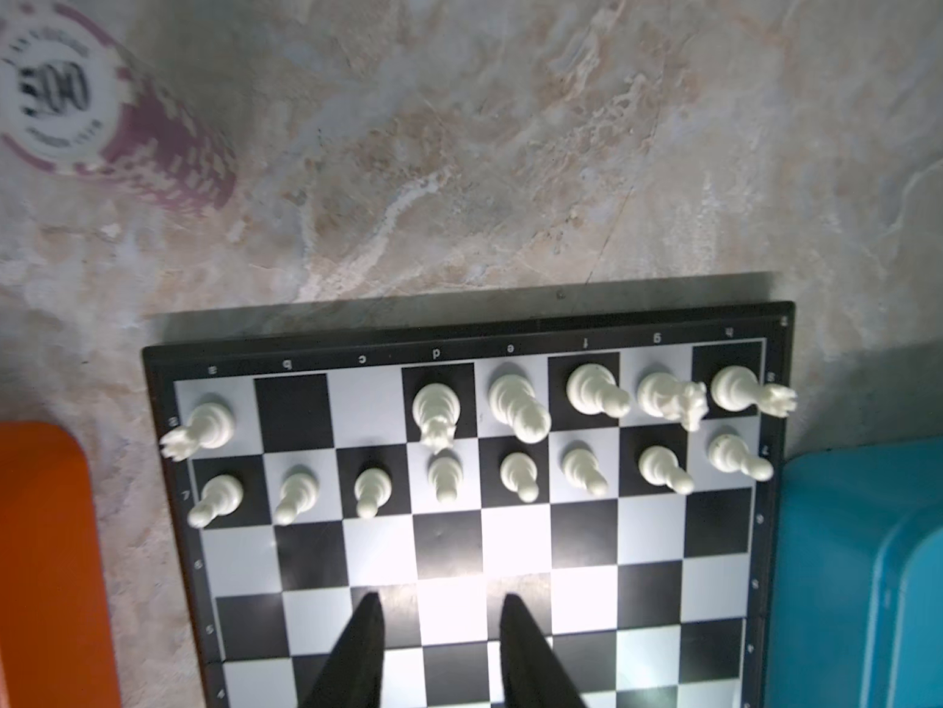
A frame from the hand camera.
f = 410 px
Measured from the fingertips, the board seen at (465, 333) is 10.6 cm away.
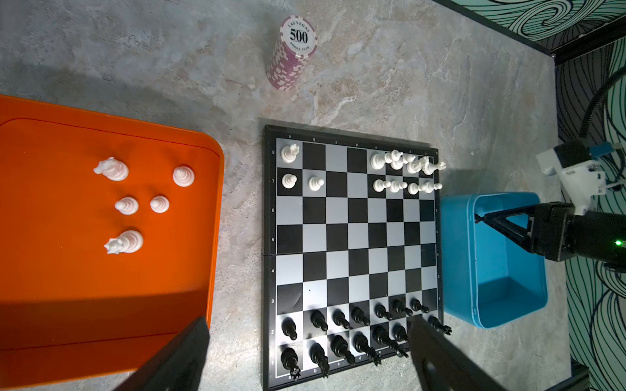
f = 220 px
Measured from the fingertips, the board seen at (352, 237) is 20.5 cm away.
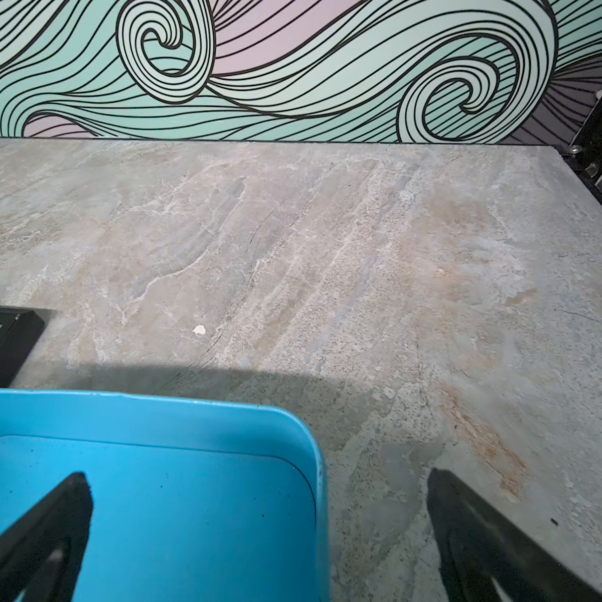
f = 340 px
Measured from the fingertips, the empty blue tray seen at (126, 404) is 6.9 cm away.
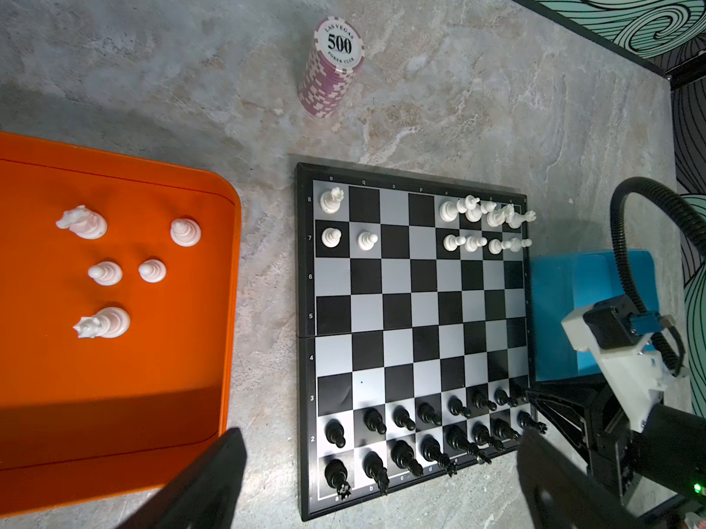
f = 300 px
Measured from the fingertips, the orange tray seen at (31, 366) is 24.7 cm away.
